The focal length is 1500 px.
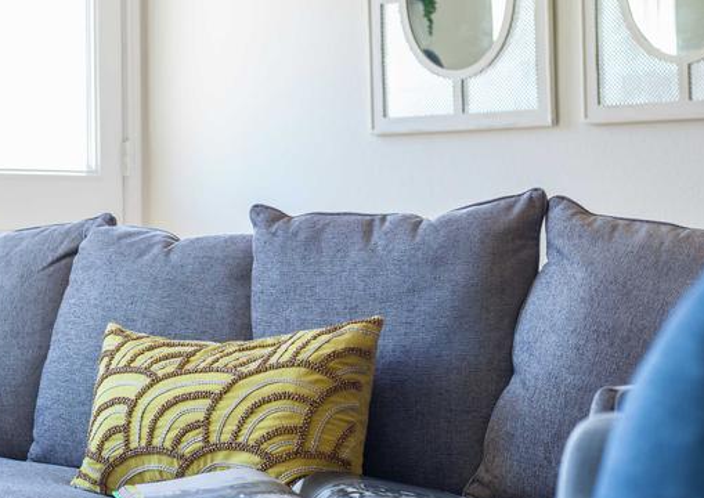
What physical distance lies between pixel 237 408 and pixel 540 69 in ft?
6.99

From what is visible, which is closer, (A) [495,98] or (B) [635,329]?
(B) [635,329]

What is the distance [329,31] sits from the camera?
4557 mm

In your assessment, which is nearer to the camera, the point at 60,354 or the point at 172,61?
the point at 60,354

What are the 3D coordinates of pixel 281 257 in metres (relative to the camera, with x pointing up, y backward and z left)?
(-0.02, -2.54, 0.12)

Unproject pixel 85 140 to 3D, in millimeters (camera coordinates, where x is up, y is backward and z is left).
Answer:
(348, -4747, 855)

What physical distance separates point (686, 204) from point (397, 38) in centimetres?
100

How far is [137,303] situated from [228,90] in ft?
7.13

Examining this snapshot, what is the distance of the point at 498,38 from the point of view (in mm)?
4231

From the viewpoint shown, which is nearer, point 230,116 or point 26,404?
point 26,404

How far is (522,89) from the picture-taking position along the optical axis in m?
4.20

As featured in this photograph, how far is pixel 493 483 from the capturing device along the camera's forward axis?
7.43ft

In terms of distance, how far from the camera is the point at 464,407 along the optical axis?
2.33 metres

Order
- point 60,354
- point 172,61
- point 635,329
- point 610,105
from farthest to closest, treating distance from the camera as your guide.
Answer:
point 172,61
point 610,105
point 60,354
point 635,329

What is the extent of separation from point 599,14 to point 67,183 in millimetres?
1717

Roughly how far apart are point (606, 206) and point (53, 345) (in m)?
1.83

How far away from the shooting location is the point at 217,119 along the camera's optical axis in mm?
4789

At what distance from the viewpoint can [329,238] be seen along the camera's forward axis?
8.27 feet

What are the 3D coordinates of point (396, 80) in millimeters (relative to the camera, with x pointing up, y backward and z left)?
(498, -4436, -131)

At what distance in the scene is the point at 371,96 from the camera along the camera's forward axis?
14.7ft

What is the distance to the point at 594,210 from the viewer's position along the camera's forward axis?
4107 millimetres

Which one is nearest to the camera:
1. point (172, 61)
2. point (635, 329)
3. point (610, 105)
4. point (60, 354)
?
point (635, 329)

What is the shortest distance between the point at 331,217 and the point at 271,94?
216 centimetres
